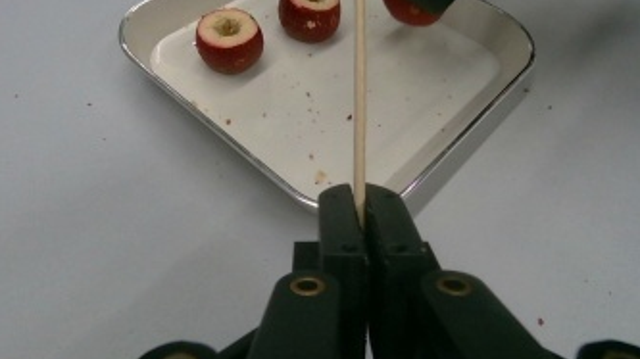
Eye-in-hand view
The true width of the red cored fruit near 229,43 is 2.8 centimeters.
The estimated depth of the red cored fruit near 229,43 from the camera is 17.7 centimeters.
